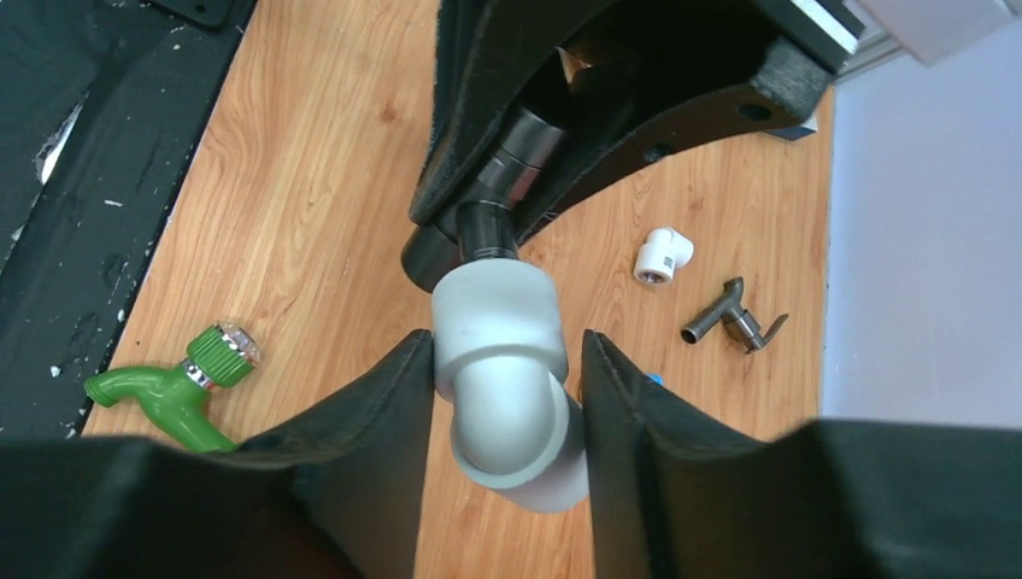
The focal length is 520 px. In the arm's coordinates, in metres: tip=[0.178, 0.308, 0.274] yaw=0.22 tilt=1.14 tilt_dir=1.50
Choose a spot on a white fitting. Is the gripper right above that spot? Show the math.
White fitting: at (498, 337)
Going straight down, the gripper lands at: (485, 349)
Offset right in the picture: about -0.009 m, after correcting for the viewing angle (in raw pixels, the point is right of the landing spot)
Offset up in the picture: about 0.001 m
Picture right, in the arm's axes = (cos(yaw), sin(yaw)) = (cos(0.22), sin(0.22)) = (0.976, 0.218)
Picture up, in the arm's axes = (-sin(yaw), cos(yaw)) = (-0.218, 0.976)
Move = offset right * picture right + offset up * picture up = -0.009 * (0.976, 0.218) + 0.001 * (-0.218, 0.976) = (-0.009, -0.001) m
New position = tip + move = (0.178, 0.308) + (-0.009, -0.001) = (0.169, 0.307) m
Length of the move = sqrt((-0.009)^2 + (-0.001)^2) = 0.009 m
Lined up (within 0.02 m)? 0.009 < 0.02, so yes
